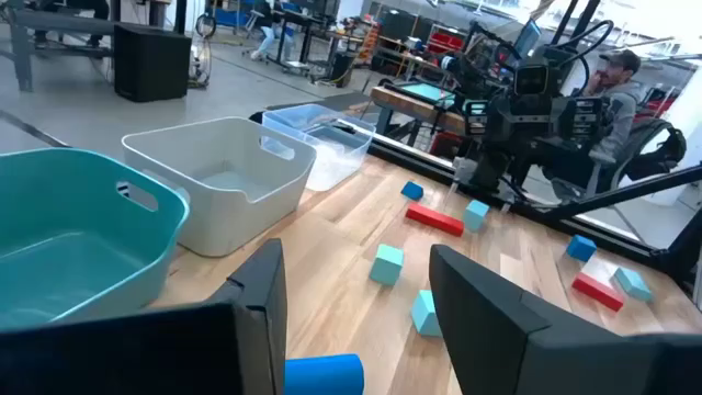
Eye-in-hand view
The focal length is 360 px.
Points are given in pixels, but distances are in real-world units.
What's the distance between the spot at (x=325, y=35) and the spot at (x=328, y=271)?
450cm

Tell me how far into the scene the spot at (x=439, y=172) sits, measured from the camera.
73cm

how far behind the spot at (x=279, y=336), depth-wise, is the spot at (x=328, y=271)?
30cm

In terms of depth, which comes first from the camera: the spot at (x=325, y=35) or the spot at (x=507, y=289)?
the spot at (x=507, y=289)

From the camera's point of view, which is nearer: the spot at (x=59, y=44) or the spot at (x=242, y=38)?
the spot at (x=59, y=44)

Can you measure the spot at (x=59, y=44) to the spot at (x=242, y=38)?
235cm

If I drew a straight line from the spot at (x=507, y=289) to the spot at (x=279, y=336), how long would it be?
5cm

